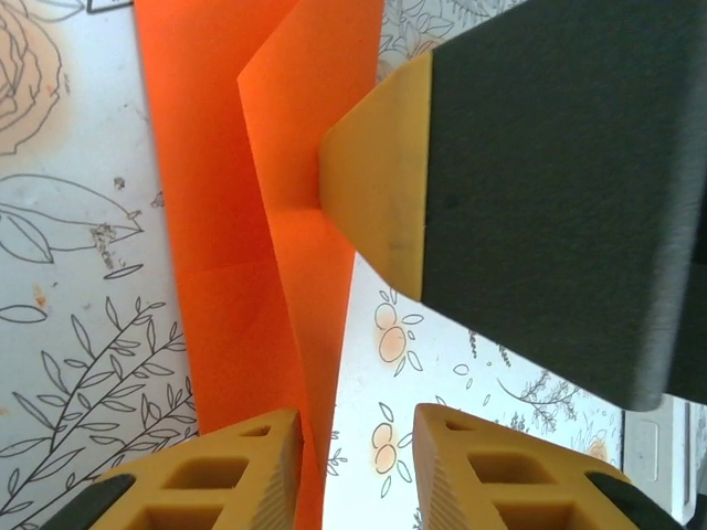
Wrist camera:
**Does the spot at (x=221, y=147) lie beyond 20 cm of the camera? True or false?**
False

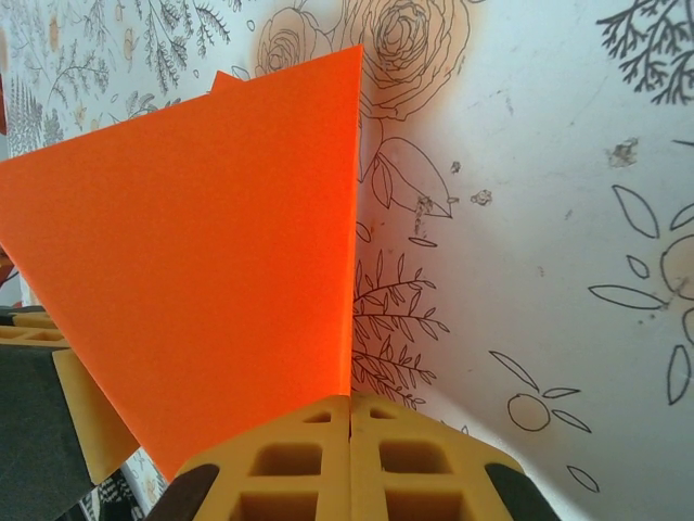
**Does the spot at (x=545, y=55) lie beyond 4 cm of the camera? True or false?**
True

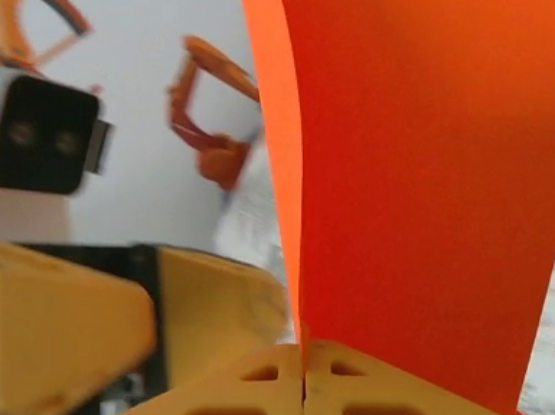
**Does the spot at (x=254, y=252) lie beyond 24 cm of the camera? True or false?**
True

